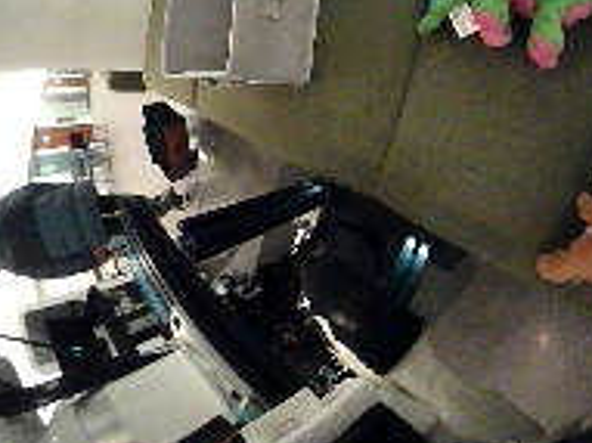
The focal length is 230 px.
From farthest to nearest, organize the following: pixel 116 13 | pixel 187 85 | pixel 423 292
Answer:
pixel 116 13, pixel 187 85, pixel 423 292

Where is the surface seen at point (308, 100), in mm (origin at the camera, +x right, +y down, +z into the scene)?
(24, -208, 368)

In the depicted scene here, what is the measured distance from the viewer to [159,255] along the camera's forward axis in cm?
30.5

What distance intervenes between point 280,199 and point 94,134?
6.948 m

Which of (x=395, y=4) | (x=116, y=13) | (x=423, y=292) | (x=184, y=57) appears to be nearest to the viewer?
(x=395, y=4)

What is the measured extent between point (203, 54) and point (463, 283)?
0.719 meters

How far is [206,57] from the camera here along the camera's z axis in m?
0.388

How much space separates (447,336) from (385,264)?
66.4 centimetres

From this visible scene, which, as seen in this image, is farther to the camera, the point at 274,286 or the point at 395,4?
the point at 274,286

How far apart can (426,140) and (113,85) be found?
249.9cm

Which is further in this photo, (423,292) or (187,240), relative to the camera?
(423,292)

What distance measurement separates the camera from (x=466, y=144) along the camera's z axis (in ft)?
0.825

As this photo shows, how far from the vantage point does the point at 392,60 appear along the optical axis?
0.862 ft

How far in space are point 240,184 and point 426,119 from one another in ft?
3.784

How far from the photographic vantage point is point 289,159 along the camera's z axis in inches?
17.63

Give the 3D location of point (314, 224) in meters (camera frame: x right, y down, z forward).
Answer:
(0.046, 0.009, 0.586)

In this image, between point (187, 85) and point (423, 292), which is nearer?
point (423, 292)

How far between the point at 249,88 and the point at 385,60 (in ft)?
0.981

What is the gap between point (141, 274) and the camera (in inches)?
15.36

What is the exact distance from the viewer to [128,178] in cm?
317.4

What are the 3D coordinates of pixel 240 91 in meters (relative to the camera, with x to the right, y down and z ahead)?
(-0.127, -0.291, 0.463)

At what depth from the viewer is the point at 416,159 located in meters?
0.304

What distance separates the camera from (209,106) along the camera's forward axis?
1.830 feet
